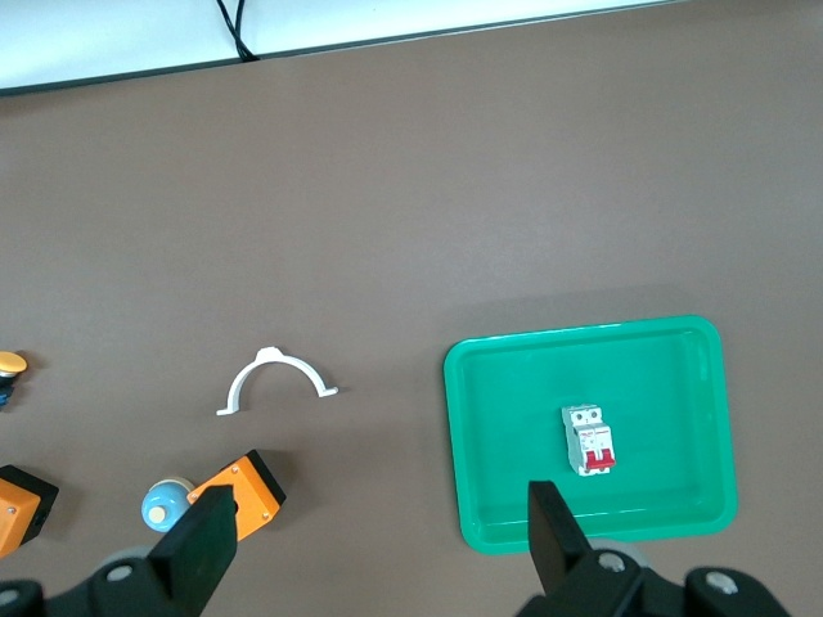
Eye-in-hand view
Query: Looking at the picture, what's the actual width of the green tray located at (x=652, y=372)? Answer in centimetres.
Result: 33.1
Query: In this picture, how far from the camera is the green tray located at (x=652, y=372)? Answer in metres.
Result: 0.616
